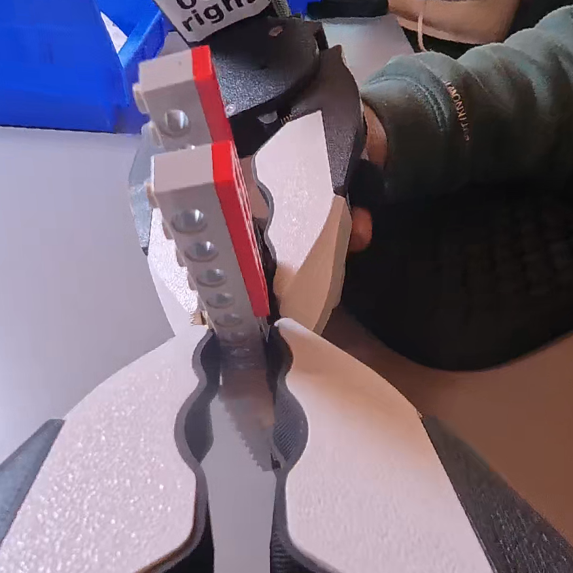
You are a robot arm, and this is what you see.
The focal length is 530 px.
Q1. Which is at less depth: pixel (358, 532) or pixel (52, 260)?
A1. pixel (358, 532)

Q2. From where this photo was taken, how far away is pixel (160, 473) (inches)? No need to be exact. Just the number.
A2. 3

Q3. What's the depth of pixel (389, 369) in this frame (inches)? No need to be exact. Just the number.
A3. 11

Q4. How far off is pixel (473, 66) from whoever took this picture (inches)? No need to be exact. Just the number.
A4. 14

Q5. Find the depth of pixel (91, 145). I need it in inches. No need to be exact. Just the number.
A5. 17

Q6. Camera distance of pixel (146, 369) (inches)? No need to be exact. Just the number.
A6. 4

